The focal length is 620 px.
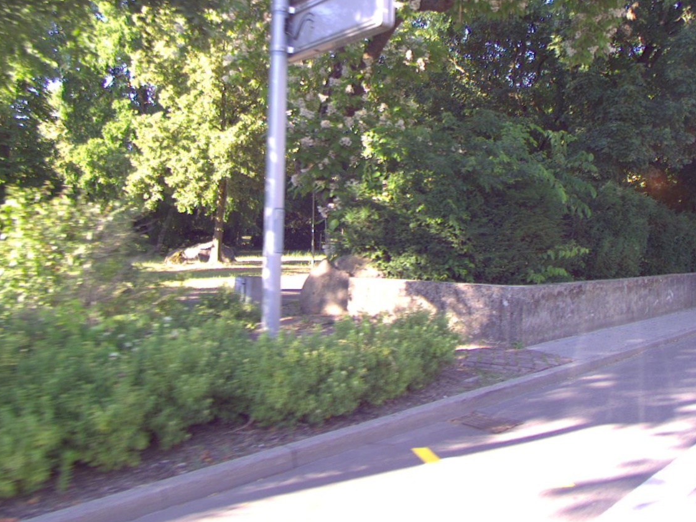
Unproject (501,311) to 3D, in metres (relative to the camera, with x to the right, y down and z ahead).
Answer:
(2.10, 0.66, 8.61)

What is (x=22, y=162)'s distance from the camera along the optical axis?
100ft

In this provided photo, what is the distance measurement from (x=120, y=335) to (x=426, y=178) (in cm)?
652

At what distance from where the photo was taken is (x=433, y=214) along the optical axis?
9.80m

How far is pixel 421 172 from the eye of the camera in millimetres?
10198

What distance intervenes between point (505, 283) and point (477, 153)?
7.92 feet

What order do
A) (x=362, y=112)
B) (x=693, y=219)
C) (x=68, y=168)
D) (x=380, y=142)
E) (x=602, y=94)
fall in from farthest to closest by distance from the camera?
(x=68, y=168)
(x=693, y=219)
(x=602, y=94)
(x=362, y=112)
(x=380, y=142)

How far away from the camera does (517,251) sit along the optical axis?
10.2 meters

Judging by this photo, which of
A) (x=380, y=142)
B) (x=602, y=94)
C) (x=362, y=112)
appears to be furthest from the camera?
(x=602, y=94)

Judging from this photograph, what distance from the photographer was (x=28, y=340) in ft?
14.2

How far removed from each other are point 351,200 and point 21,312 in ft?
19.6

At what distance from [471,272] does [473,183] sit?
139 cm

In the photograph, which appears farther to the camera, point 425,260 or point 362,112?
point 362,112

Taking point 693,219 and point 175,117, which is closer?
point 693,219

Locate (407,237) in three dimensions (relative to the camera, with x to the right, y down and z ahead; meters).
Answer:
(0.94, -0.37, 9.98)

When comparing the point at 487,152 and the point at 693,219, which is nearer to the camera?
the point at 487,152

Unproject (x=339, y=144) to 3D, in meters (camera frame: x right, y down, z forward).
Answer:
(-0.17, -2.13, 11.60)

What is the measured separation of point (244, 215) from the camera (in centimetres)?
3501

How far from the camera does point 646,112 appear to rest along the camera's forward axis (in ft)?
48.6

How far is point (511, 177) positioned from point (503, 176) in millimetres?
185

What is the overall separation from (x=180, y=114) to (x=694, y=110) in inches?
675

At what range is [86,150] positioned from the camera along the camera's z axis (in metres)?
30.1

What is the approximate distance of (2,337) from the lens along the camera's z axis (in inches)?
179
